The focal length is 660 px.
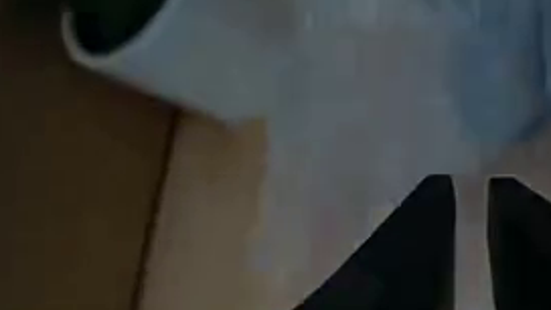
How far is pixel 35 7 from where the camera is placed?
27.8 cm

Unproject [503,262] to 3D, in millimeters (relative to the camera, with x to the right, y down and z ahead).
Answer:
(31, 15, 88)

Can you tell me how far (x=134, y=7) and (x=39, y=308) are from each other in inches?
4.78

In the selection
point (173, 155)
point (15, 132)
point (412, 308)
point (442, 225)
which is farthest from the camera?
point (173, 155)

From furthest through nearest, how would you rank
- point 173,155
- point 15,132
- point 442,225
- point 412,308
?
point 173,155
point 15,132
point 442,225
point 412,308

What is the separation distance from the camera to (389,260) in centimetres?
7.4

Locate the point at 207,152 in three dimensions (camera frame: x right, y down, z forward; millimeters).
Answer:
(-29, -1, 313)

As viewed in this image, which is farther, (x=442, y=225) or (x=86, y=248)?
(x=86, y=248)

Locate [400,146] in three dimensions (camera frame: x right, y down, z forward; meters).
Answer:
(0.047, -0.003, 0.242)

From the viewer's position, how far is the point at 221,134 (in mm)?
310

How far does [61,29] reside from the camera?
11.26 inches

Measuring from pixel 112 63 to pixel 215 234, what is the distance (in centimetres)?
8.5

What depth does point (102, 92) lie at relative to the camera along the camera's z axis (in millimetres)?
301

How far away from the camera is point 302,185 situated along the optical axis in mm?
269

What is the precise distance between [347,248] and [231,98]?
0.082m

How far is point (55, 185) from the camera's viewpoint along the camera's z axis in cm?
28.5

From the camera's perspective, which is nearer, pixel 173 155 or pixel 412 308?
pixel 412 308

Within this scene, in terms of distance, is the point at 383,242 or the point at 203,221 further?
the point at 203,221

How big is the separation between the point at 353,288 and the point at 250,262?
211 mm

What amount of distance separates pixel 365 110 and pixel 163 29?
0.266 feet

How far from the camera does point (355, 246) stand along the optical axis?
244 millimetres

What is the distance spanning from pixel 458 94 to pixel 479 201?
39mm

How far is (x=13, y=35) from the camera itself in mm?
272
